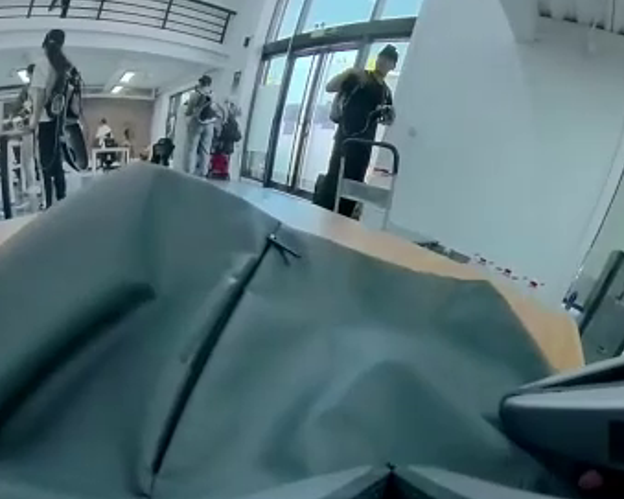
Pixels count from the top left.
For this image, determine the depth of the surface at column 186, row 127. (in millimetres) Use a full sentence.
From the viewpoint of this photo, the surface at column 186, row 127 is 4960 mm away.
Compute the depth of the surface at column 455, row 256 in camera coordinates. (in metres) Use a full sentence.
Seen from the camera, the surface at column 455, row 256 lies at a depth of 2.521 m.
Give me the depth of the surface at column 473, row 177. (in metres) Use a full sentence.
From the viewpoint of this photo, the surface at column 473, row 177 is 2.405 m away.
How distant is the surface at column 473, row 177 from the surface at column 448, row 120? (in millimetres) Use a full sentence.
Taking depth into account, the surface at column 448, row 120 and the surface at column 473, row 177 are 646 mm apart.
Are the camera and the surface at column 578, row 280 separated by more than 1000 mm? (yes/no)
yes
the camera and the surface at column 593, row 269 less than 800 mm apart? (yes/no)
no
